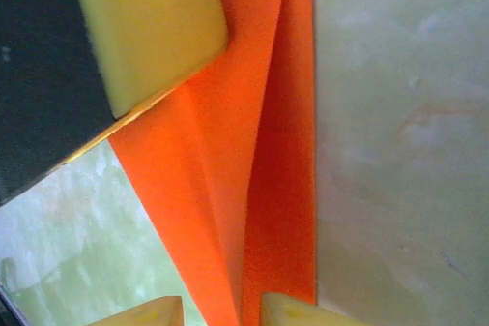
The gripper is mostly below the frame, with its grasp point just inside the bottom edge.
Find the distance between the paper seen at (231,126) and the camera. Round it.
11 cm.
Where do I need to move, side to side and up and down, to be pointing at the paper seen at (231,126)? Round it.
Right: 0 cm / up: 4 cm.
